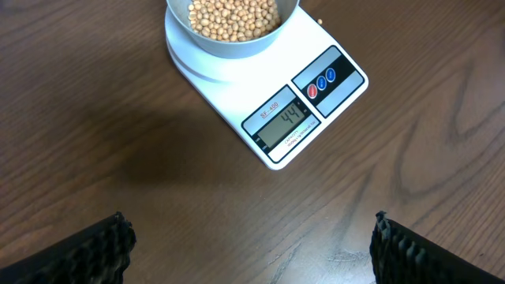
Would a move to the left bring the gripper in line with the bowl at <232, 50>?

Yes.

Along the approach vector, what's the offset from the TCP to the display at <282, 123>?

I'd say 17.7 cm.

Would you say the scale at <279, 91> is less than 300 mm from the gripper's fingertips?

Yes.

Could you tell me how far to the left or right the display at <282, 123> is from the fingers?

For the display at <282, 123>: 3.0 cm right.

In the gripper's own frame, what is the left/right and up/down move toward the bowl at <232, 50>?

Go 1.9 cm left and 4.4 cm up.

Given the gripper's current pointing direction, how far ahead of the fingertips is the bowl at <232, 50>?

Looks like 17.3 cm.

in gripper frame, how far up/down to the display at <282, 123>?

It's 2.8 cm down in the gripper's frame.

